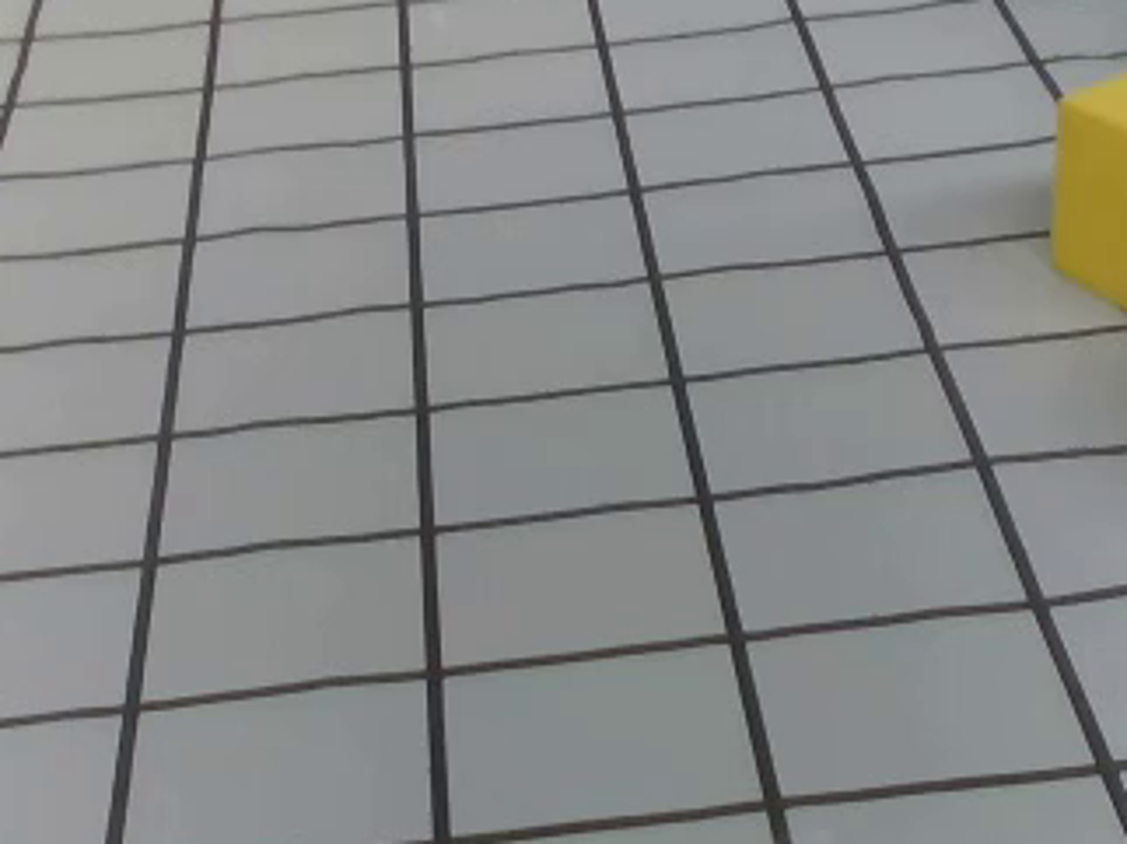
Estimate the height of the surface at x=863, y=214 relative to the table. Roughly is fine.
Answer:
Its height is 0 mm.
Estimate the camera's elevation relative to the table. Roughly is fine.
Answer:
The camera is at 212 mm.
